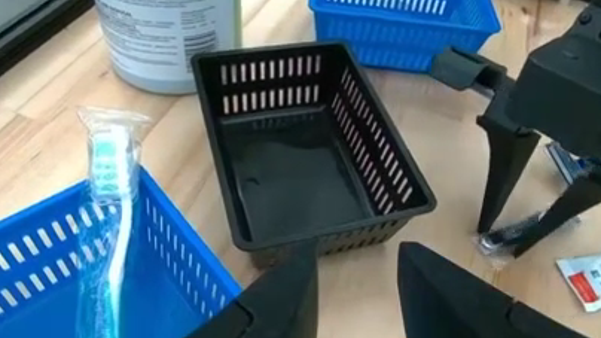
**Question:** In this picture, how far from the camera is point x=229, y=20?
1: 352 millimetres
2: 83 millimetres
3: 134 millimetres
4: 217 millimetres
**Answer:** 1

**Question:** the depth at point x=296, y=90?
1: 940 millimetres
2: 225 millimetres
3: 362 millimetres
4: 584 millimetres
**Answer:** 3

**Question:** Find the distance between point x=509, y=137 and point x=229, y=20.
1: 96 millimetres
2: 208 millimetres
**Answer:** 2

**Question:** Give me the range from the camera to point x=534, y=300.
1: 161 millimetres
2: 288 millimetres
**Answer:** 2

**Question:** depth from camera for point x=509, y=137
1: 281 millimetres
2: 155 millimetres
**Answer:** 1

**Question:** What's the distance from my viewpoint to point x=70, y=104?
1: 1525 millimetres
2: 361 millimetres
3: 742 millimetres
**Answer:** 2

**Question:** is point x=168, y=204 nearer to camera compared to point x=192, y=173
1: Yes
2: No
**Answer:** 1

